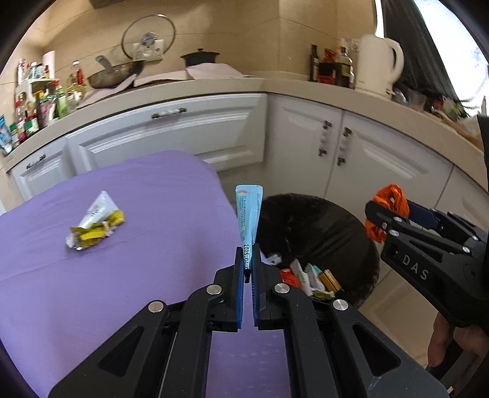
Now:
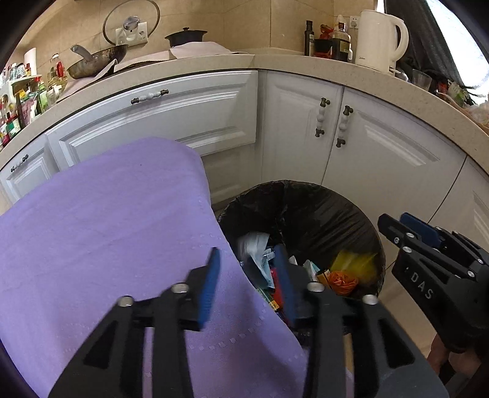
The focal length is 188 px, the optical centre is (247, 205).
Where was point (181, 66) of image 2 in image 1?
[198, 86]
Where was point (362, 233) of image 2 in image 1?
[359, 239]
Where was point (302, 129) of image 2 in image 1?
[306, 149]
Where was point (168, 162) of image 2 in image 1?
[193, 172]
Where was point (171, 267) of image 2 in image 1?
[205, 250]
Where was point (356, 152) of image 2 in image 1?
[355, 169]
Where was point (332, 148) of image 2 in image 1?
[333, 166]
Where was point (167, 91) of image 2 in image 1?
[185, 109]
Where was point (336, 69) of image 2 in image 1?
[337, 94]
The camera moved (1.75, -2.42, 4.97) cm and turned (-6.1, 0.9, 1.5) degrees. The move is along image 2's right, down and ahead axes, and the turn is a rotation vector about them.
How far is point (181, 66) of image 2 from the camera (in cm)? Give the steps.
Match in image 1: (198, 86)
Lens distortion: too large to triangulate
Depth ≈ 45.3 cm
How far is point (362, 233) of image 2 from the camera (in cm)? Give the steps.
Match in image 1: (359, 239)
Lens distortion: too large to triangulate
Depth ≈ 27.8 cm
